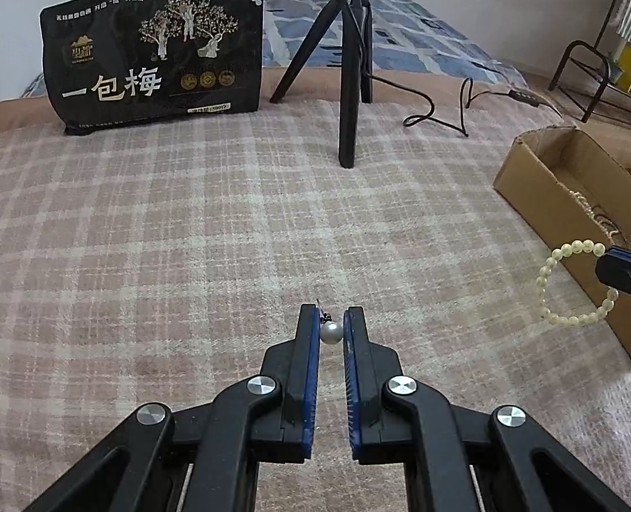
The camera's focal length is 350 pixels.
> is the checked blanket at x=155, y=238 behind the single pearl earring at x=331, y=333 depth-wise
yep
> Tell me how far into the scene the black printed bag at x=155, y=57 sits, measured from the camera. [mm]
The depth is 282 millimeters.
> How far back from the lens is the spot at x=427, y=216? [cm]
Roughly 29 centimeters.
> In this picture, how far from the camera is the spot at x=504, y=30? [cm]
Approximately 145 centimeters.
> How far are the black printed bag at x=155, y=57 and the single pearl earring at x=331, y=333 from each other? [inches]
The distance is about 12 inches.
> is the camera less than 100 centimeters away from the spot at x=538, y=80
nope
